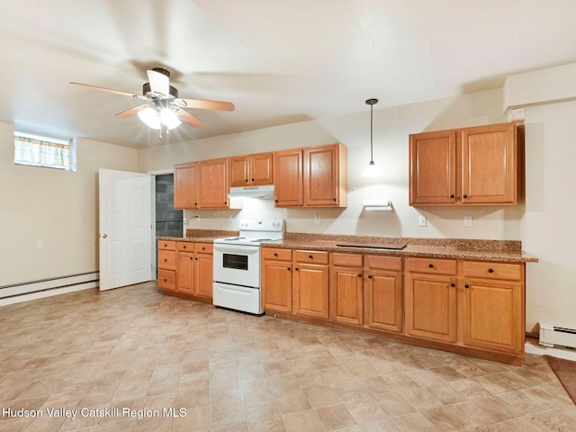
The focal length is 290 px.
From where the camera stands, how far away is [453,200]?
286 cm

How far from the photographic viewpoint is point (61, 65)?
2502mm

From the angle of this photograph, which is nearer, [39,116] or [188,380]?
[188,380]

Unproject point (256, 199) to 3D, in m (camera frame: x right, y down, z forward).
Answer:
(-0.50, -0.26, 4.45)

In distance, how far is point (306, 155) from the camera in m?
3.66

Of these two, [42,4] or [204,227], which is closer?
[42,4]

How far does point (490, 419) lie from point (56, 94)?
4.81 meters

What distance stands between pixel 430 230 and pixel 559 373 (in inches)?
61.0

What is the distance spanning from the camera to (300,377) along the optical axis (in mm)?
2268

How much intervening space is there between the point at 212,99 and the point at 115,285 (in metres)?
3.74

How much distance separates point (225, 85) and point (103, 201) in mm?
3356

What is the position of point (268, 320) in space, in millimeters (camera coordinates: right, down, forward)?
(-234, 1269, 3453)

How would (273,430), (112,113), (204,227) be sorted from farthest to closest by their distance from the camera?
(204,227), (112,113), (273,430)

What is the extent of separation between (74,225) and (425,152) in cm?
546

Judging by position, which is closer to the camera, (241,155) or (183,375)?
(183,375)

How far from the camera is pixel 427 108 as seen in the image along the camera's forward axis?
10.8ft

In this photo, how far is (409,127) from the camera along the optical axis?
3.38 meters

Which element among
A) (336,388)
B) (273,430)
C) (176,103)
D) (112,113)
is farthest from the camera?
(112,113)

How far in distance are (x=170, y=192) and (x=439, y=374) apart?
5713mm

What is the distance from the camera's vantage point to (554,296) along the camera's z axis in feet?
8.68

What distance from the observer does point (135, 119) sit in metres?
4.00

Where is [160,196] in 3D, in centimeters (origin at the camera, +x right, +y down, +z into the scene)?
(-268, -41, 601)

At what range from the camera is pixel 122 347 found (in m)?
2.76
